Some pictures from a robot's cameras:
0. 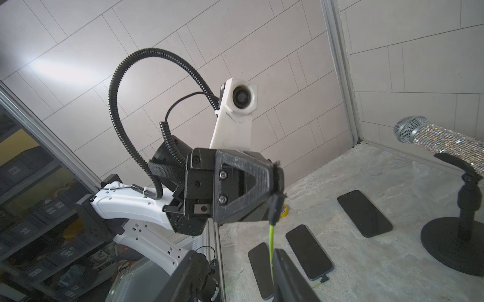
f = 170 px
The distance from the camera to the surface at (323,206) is five hundred seventy-eight millimetres.
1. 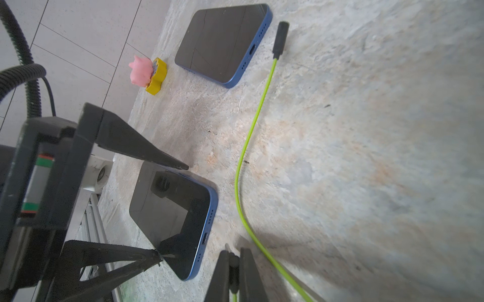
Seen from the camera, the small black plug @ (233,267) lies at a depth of eighty millimetres.
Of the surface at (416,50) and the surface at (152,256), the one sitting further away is the surface at (152,256).
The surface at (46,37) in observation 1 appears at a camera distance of three hundred twenty-one millimetres.
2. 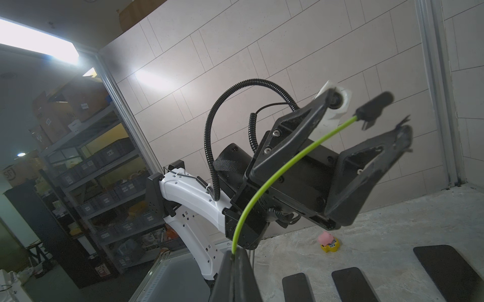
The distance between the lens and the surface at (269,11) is five hundred fifty-nine millimetres.
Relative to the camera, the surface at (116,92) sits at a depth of seven hundred thirty-eight millimetres.
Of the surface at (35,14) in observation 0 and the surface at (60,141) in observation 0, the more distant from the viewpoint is the surface at (60,141) in observation 0.
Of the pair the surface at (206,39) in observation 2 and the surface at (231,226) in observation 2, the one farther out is the surface at (206,39) in observation 2.
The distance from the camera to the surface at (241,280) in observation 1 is seventy-two millimetres.
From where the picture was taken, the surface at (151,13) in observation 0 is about five hundred twenty-four millimetres away.
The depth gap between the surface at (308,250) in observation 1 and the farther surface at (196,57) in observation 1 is one hundred fifteen millimetres.
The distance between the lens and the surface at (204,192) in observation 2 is three hundred forty-one millimetres.
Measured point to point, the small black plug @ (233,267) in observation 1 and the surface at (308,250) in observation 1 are thirty-nine millimetres apart.
